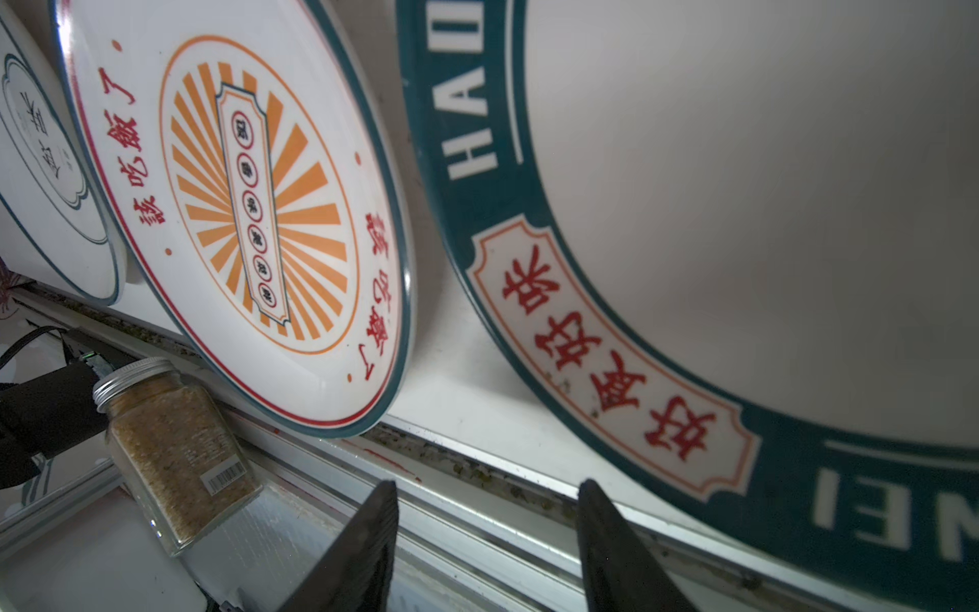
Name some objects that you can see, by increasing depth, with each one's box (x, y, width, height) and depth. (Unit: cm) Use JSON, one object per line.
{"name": "white plate with green rim", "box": [398, 0, 581, 609], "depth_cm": 7.1}
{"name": "white plate with green rim", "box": [54, 0, 360, 437], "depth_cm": 12.3}

